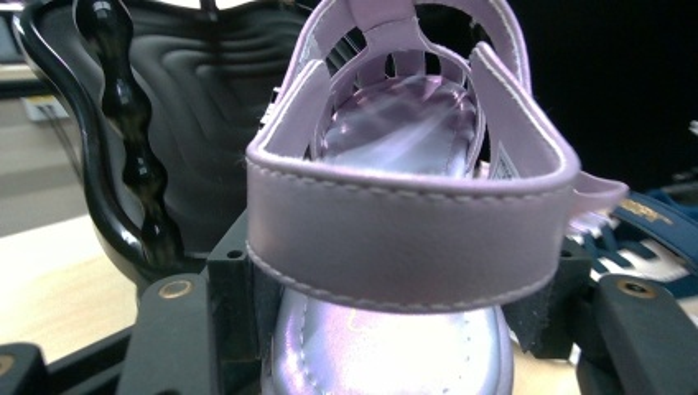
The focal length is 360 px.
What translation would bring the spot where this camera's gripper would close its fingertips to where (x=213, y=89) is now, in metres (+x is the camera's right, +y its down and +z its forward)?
(-0.116, -0.092, 0.165)

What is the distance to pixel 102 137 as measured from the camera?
20.9 centimetres

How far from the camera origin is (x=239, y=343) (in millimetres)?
75

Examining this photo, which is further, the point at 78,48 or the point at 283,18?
the point at 283,18

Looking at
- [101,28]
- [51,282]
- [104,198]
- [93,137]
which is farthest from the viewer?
[51,282]

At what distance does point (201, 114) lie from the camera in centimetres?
25.6

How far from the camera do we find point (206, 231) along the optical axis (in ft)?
0.614

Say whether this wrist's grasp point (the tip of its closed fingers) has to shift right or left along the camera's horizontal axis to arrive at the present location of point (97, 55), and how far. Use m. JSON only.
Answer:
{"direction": "left", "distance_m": 0.096}

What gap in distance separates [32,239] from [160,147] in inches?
10.49

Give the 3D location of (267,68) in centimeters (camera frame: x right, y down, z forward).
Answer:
(-7.4, -11.7, 32.3)

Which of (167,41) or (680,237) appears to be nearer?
(680,237)

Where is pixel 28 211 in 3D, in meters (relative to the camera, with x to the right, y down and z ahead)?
(-0.991, 0.042, 1.095)

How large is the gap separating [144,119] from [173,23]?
0.231m

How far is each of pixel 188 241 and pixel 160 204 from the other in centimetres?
3.5

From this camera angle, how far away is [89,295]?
0.293 meters

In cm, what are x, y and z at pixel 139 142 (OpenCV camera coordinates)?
(-8.0, -2.1, 13.6)

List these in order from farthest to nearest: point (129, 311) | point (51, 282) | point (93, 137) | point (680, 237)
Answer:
point (51, 282)
point (129, 311)
point (680, 237)
point (93, 137)

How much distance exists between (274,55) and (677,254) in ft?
1.176

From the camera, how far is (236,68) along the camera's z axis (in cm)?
30.6

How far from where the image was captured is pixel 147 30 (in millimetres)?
296

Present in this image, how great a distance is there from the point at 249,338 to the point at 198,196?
147mm

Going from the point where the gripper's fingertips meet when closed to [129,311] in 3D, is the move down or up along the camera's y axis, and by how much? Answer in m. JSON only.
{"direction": "down", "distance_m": 0.082}

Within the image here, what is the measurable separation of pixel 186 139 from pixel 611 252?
1.031ft

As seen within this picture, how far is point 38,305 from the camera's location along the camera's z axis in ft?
0.926

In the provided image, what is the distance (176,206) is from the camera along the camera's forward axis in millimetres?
194

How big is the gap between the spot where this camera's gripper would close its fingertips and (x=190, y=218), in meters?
0.122
